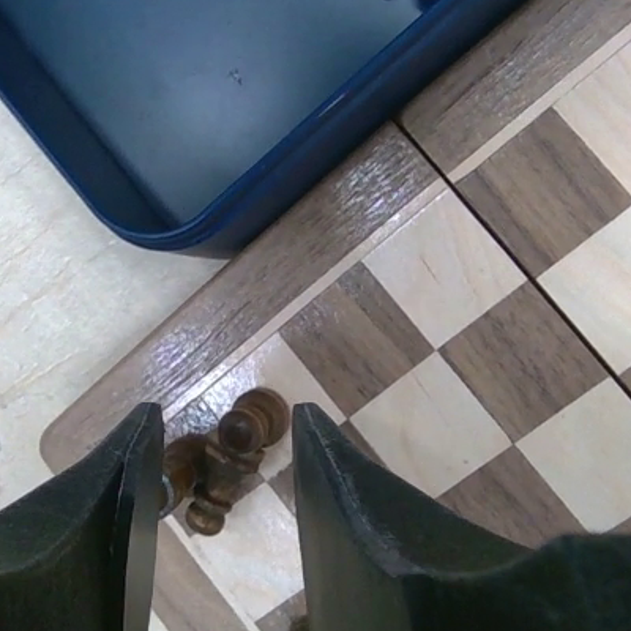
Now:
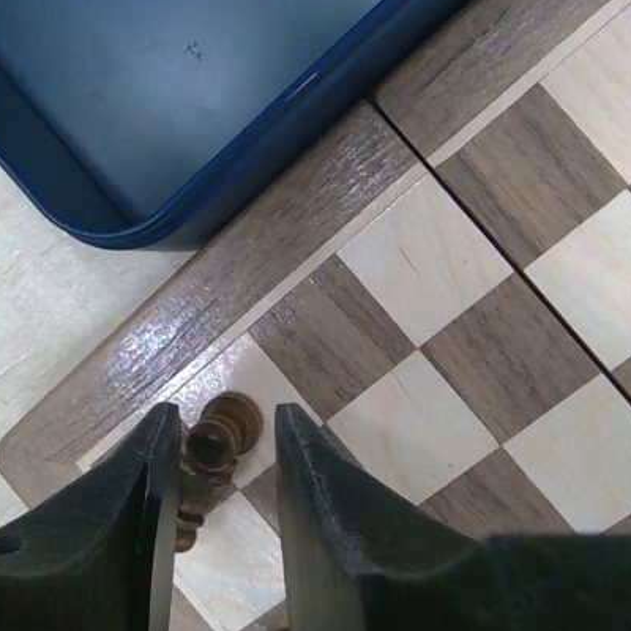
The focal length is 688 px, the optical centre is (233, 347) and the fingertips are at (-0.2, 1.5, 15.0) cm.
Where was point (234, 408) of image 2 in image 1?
[263, 401]
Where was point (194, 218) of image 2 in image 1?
[232, 223]
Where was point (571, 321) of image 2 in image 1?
[581, 326]
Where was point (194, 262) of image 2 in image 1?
[229, 268]
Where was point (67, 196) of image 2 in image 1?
[115, 201]
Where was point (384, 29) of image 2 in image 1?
[407, 55]
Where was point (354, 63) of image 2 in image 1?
[379, 86]
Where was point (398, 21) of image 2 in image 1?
[420, 48]
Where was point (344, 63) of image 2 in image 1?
[370, 86]
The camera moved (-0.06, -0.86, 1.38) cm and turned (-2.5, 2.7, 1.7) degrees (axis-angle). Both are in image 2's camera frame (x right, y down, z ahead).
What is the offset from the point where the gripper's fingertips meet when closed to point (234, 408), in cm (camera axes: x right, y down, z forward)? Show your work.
In image 1: (263, 401)
Lens distortion: small
Corrected for the turn = (263, 401) rotated by (2.5, -2.7, -1.7) degrees = (232, 370)
Parallax in y = 370 - 408 = -38 px
Pixels from centre = 370 - 347 = 23 px
Depth = (focal length · move down - pixels from centre · move ahead) / parallax = (688 · (-0.86) - 23 · 1.38) / (-38) = (-591.68 - 31.74) / (-38) = -623.42 / (-38) = 16.4 cm
Right of the camera = (x - centre x) · depth / focal length = (234 - 233) · 16.4 / 688 = 0.0 cm
Down from the camera = (y - centre y) · depth / focal length = (408 - 347) · 16.4 / 688 = 1.5 cm
Offset = (right, down, depth) - fingertips = (0.0, 1.5, 16.4) - (-0.2, 1.5, 15.0) = (0.2, 0.0, 1.4) cm
Would closing now pinch that exact spot? maybe
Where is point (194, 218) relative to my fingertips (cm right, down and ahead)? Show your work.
In image 1: (232, 223)
Lens distortion: small
Corrected for the turn = (232, 223) rotated by (2.5, -2.7, -1.7) degrees = (195, 192)
Parallax in y = 192 - 218 = -26 px
Pixels from centre = 192 - 347 = -155 px
Depth = (focal length · move down - pixels from centre · move ahead) / parallax = (688 · (-0.86) - (-155) · 1.38) / (-26) = (-591.68 - (-213.9)) / (-26) = -377.78 / (-26) = 14.5 cm
Right of the camera = (x - centre x) · depth / focal length = (194 - 233) · 14.5 / 688 = -0.8 cm
Down from the camera = (y - centre y) · depth / focal length = (218 - 347) · 14.5 / 688 = -2.7 cm
Offset = (right, down, depth) - fingertips = (-0.8, -2.7, 14.5) - (-0.2, 1.5, 15.0) = (-0.6, -4.2, -0.5) cm
Would closing now pinch that exact spot? no
